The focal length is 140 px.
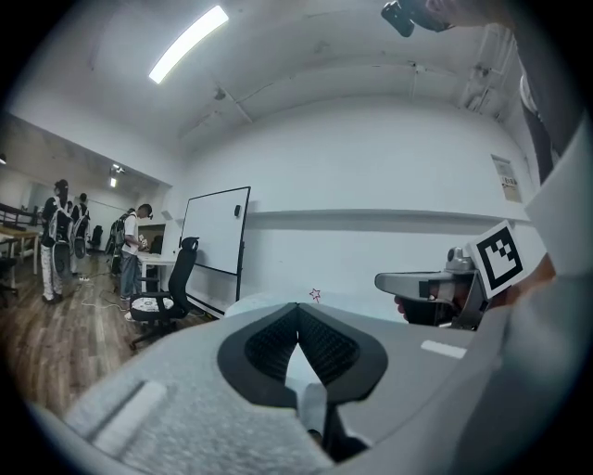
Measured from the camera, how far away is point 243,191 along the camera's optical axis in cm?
139.7

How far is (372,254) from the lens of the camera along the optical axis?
116.7 cm

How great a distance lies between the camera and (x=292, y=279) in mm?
1381

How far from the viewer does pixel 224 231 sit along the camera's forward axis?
139.3 centimetres

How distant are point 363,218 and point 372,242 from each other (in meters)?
0.24

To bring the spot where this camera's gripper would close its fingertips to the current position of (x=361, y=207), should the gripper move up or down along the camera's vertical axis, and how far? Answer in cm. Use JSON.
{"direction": "up", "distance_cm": 29.5}

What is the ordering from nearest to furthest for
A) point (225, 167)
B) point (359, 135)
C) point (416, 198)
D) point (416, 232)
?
point (416, 198), point (416, 232), point (359, 135), point (225, 167)

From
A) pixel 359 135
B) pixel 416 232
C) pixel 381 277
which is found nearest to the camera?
pixel 381 277

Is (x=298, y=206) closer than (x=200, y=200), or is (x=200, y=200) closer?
(x=298, y=206)

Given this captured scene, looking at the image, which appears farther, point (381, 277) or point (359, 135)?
point (359, 135)

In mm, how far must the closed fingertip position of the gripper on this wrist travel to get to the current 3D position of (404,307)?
172

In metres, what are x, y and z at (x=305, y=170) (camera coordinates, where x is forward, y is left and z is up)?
(1.359, -0.079, 0.676)

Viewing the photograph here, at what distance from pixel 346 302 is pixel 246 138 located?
242.9 cm

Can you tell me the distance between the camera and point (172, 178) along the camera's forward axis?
6.968ft

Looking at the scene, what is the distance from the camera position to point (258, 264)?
1.54 m

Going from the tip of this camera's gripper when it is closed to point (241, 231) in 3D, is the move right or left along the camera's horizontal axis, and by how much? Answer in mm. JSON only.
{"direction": "left", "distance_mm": 557}

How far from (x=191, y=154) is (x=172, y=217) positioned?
4.841 ft

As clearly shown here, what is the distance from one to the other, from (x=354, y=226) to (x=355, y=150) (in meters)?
0.77

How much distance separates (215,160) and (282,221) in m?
1.72

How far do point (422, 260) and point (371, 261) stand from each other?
1.615 feet

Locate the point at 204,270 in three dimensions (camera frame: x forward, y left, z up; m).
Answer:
(1.861, 1.412, -0.524)

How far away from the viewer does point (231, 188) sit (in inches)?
66.76

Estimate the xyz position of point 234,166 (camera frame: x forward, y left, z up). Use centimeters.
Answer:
(176.1, 88.4, 98.0)

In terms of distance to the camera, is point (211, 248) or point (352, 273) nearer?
point (352, 273)

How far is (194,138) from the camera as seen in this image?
214.6 cm

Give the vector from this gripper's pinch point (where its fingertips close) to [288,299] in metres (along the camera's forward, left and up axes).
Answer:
(0.841, 0.072, -0.401)

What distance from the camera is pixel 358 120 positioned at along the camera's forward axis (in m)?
1.26
